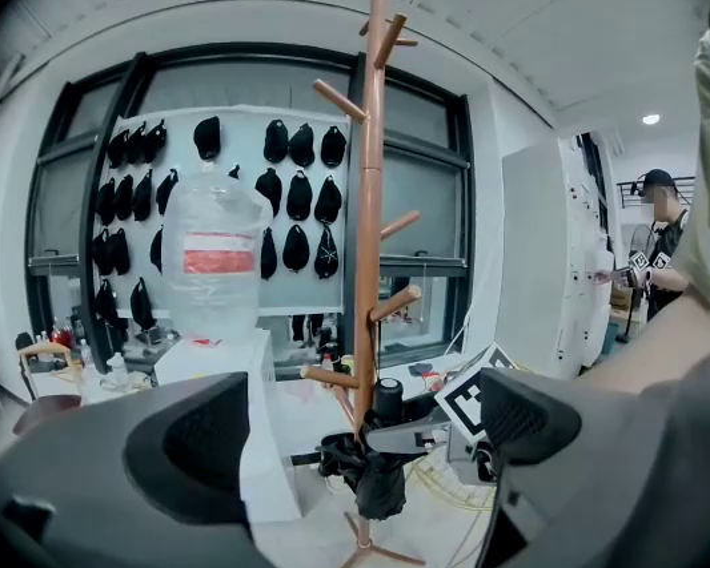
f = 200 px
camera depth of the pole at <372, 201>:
25 cm
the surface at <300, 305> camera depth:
113 cm
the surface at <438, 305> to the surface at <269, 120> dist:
171 cm
